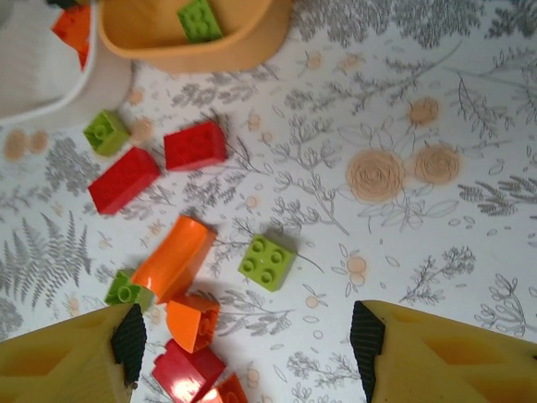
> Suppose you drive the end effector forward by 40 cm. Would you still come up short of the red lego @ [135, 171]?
no
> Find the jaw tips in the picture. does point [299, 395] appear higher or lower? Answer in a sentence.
In the picture, point [299, 395] appears lower than the jaw tips.
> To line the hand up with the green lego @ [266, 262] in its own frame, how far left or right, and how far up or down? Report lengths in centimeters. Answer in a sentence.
Move the gripper 1.6 cm to the right and 9.3 cm down.
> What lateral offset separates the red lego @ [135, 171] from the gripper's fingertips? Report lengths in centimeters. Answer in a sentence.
I'd say 9.7 cm to the left.
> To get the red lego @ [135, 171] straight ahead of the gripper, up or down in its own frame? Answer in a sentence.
To aim directly at the red lego @ [135, 171], the end effector must shift, in its own frame, down.
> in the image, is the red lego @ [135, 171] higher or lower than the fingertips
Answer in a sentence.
In the image, the red lego @ [135, 171] appears higher than the fingertips.
